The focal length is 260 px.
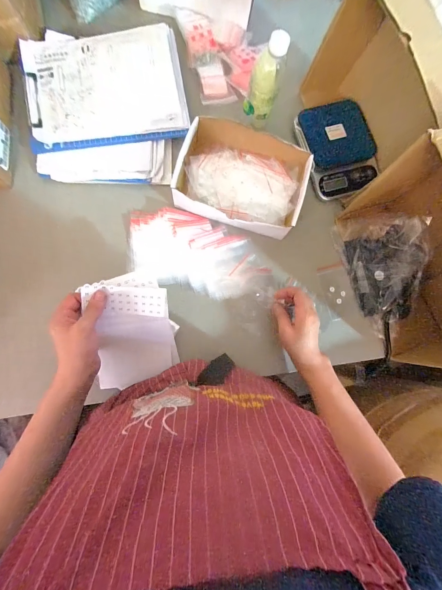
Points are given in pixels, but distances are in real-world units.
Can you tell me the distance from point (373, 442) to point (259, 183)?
0.49 m

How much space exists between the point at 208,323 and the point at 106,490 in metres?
0.33

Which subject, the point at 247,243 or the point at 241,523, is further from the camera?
the point at 247,243

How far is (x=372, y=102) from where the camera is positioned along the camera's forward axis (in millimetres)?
527

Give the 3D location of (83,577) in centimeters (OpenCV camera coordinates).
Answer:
(-7.9, 16.2, 14.7)

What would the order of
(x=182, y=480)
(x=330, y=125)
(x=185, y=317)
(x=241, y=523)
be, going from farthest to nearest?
(x=330, y=125), (x=185, y=317), (x=182, y=480), (x=241, y=523)

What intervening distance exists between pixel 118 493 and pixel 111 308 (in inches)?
10.77

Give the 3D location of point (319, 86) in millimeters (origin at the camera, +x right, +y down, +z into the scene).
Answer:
(217, -461, 568)

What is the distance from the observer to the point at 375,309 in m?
0.48

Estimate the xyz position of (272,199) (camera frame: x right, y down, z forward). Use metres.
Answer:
(0.104, -0.191, 0.516)

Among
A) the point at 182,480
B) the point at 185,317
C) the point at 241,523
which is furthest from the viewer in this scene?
the point at 185,317

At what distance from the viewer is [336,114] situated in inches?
21.07

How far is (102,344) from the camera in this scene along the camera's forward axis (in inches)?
16.80

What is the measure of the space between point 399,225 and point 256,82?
0.36 meters

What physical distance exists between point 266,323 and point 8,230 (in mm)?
511

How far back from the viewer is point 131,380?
45.4 cm

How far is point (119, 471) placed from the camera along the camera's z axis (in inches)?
7.95

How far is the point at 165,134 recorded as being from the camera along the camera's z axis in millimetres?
520

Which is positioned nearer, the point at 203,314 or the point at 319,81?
the point at 203,314

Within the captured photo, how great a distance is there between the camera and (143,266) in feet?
1.58

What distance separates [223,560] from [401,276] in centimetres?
47.9

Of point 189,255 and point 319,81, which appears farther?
point 319,81

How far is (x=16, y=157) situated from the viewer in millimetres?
490
